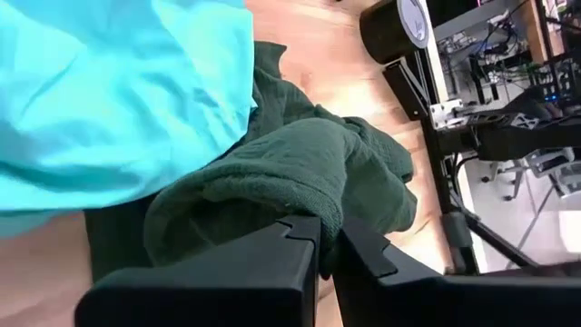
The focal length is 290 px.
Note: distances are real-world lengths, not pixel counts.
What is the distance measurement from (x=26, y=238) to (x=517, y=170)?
385.4cm

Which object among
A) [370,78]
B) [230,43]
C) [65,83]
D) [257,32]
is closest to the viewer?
[65,83]

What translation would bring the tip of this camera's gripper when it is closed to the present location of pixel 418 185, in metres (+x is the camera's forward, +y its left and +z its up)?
(0.455, -0.231, -0.019)

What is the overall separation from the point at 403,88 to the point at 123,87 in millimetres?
483

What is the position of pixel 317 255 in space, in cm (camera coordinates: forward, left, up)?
(8.0, -0.7, -2.4)

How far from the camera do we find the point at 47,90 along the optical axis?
0.159m

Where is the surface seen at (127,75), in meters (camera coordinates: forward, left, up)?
(0.195, 0.110, 0.060)

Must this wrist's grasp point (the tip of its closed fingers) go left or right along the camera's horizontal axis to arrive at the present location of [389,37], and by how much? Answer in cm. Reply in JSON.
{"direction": "right", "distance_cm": 15.1}

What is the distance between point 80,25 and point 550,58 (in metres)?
2.020

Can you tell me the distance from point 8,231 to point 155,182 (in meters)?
0.101

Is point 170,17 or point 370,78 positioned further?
point 370,78

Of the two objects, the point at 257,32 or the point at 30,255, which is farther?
the point at 257,32

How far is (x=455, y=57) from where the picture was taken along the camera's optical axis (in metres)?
2.641

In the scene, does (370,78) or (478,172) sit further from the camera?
(478,172)

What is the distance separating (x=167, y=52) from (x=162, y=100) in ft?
0.124

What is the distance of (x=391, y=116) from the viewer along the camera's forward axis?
53.7 centimetres

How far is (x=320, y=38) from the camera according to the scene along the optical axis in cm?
43.4

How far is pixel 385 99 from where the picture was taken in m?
0.531

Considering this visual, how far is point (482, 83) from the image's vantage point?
2.784 m

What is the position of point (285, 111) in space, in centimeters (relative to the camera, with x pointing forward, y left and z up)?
(33.1, 0.8, 6.2)

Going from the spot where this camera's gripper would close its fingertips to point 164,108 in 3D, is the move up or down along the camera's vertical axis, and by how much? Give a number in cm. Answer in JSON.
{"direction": "up", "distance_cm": 5.8}

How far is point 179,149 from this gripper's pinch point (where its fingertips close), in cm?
12.6

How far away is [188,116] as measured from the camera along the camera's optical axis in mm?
207

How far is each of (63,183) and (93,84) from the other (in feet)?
0.209

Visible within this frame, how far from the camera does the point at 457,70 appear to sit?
269.3 cm

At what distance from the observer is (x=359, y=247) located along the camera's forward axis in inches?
2.76

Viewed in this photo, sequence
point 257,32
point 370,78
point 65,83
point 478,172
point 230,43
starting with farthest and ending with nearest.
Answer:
point 478,172 > point 370,78 > point 257,32 > point 230,43 > point 65,83
